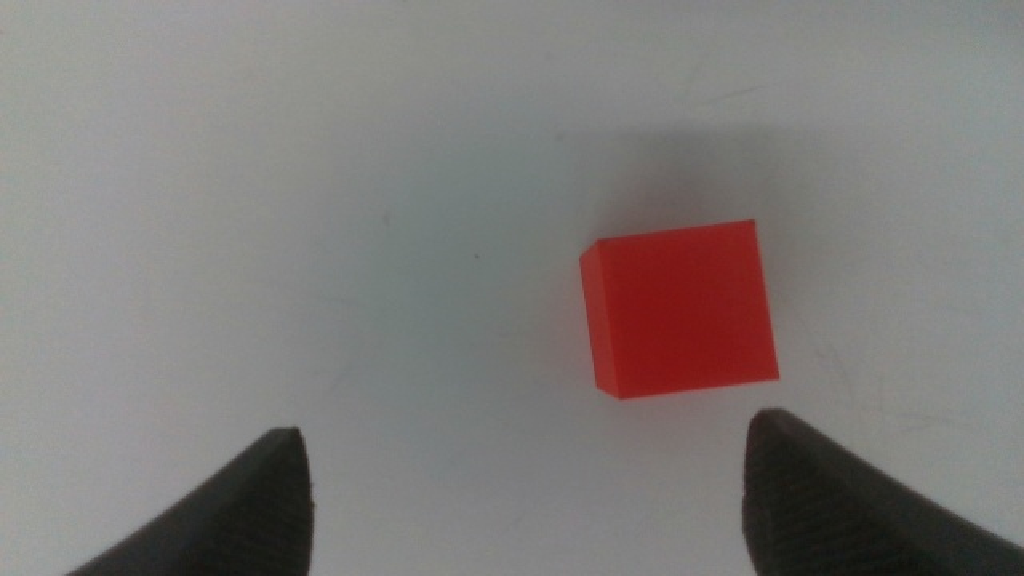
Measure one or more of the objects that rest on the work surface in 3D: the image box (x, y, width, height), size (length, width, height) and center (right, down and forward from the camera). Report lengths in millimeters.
1. red cube: [581, 221, 198, 177]; [52, 49, 55]; [52, 9, 248] mm

